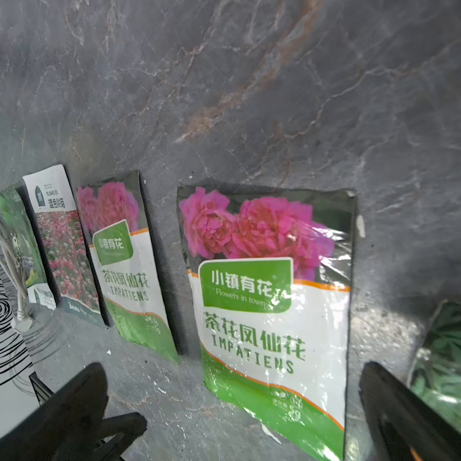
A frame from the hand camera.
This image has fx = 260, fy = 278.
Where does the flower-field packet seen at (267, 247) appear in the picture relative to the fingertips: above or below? Above.
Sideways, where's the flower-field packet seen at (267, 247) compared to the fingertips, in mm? Right 15 mm.
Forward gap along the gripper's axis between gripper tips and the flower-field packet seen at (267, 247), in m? Approximately 0.052 m.
